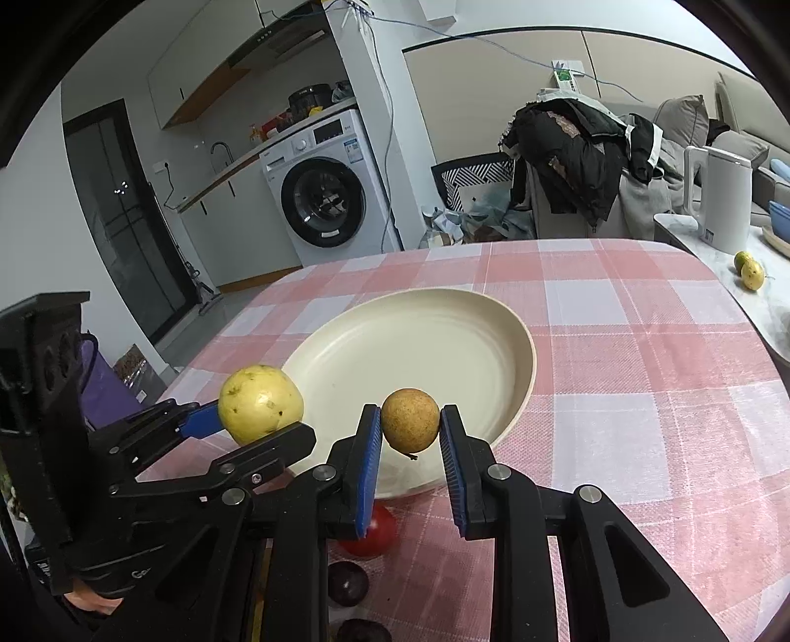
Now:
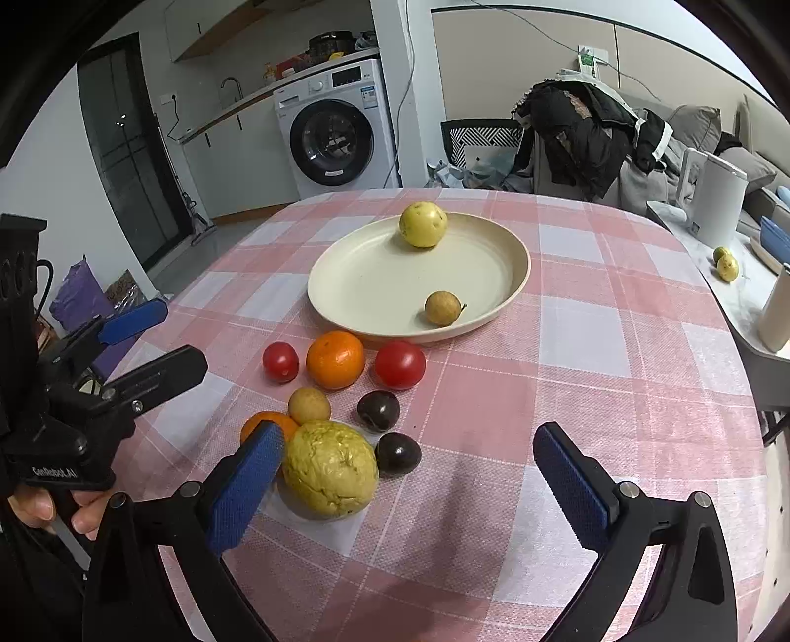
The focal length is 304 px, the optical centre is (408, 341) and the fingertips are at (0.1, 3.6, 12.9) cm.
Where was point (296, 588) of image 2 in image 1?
out of view
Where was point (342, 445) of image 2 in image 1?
out of view
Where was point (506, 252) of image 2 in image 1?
[506, 337]
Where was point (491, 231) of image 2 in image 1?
[485, 309]
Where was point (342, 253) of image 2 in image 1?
[312, 354]
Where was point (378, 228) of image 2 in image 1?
[352, 317]
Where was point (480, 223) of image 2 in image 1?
[472, 300]
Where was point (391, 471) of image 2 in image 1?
out of view
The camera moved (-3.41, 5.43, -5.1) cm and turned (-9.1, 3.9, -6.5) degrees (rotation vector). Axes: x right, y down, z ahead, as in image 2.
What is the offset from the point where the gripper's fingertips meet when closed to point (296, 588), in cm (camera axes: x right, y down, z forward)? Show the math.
Match in image 1: out of view, so can't triangulate
Depth ≈ 11.1 cm
Right of the camera ≈ -5.9 cm
Down from the camera ≈ 12.9 cm
From the fingertips = (right, down, depth) − fingertips = (-5.9, 12.9, 11.1) − (0.1, 3.6, 12.9) = (-6.0, 9.3, -1.8) cm
Between the fingers? no
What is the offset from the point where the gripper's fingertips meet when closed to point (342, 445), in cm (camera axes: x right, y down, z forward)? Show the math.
Match in image 1: out of view, so can't triangulate
Depth ≈ 12.9 cm
Right of the camera ≈ -3.0 cm
Down from the camera ≈ 4.7 cm
From the fingertips = (right, down, depth) − fingertips = (-3.0, 4.7, 12.9) − (0.1, 3.6, 12.9) = (-3.1, 1.1, 0.0) cm
Between the fingers? maybe
